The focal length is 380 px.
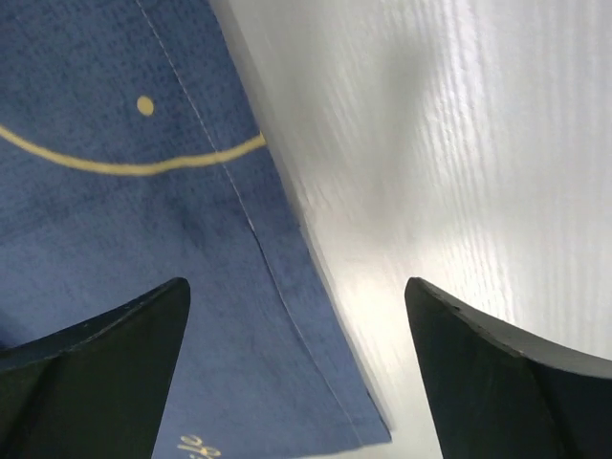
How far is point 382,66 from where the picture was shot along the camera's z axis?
0.117m

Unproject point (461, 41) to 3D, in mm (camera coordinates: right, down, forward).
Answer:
(47, -58, 112)

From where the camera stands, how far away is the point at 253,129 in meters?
0.130

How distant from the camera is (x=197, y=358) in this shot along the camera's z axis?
0.211 metres

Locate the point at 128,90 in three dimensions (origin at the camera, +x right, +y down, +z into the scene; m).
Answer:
(-0.059, -0.047, 0.124)

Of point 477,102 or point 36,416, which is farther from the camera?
point 477,102

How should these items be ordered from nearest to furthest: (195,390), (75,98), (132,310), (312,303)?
(132,310), (75,98), (312,303), (195,390)

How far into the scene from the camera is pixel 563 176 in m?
0.136

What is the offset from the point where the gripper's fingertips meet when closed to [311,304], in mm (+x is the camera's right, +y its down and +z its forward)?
(6, 14, 31)

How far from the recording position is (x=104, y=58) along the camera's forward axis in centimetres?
11.8

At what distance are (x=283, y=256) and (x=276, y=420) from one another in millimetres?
142

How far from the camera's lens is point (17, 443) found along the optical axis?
0.203 feet

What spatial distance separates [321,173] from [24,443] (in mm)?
111

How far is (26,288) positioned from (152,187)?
9.9 cm

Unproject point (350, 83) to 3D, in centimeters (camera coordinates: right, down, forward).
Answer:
(1.4, -4.8, 12.1)

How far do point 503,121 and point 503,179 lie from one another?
0.89 inches

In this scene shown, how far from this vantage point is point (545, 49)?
0.112 m

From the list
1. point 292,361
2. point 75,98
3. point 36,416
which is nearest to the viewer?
point 36,416

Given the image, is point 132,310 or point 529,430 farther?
point 132,310

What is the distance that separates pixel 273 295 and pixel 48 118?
0.372 ft

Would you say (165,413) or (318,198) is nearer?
(318,198)

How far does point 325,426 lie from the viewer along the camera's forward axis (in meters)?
0.248

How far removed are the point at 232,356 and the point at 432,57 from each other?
0.568 ft

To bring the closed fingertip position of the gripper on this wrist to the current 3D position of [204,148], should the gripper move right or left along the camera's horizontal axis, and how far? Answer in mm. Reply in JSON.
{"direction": "left", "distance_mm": 33}

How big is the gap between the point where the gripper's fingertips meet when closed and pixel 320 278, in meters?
0.025

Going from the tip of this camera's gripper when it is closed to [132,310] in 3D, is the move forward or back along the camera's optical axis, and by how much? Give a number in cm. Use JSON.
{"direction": "back", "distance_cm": 4.5}

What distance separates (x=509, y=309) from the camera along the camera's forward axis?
6.99 inches
